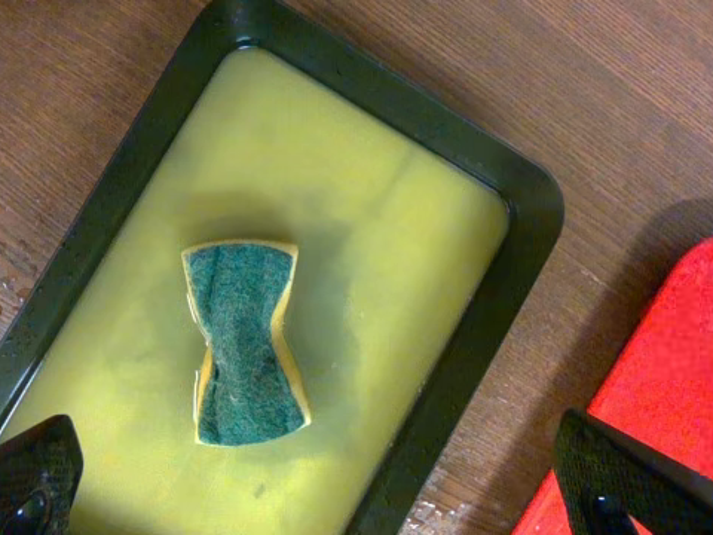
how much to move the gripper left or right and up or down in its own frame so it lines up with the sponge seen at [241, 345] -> 3.4 centimetres left, 5.2 centimetres down
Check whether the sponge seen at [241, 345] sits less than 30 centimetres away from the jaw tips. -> yep
